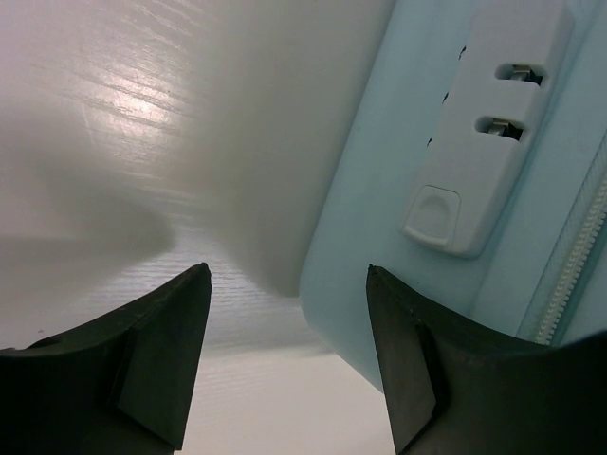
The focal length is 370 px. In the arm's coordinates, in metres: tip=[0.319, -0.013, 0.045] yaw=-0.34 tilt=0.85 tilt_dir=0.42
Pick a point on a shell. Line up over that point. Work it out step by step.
Shell: pixel (379, 190)
Going straight down, the gripper lands at: (239, 246)
Gap right in the image ≈ 0.044 m
Gap up in the image ≈ 0.029 m
Image right, in the arm's axes = (cos(yaw), sin(yaw)) = (cos(-0.34), sin(-0.34)) = (0.943, -0.333)
Image up, in the arm's axes = (-sin(yaw), cos(yaw)) = (0.333, 0.943)
Move = gap right × image right + gap up × image up = 0.044 × (0.943, -0.333) + 0.029 × (0.333, 0.943) = (0.051, 0.013) m
New position = tip + move = (0.319, -0.013) + (0.051, 0.013) = (0.370, 0.000) m
Distance to move = √(0.051² + 0.013²) = 0.053 m
Already lined up (within 0.02 m)? 0.053 ≥ 0.02, so no
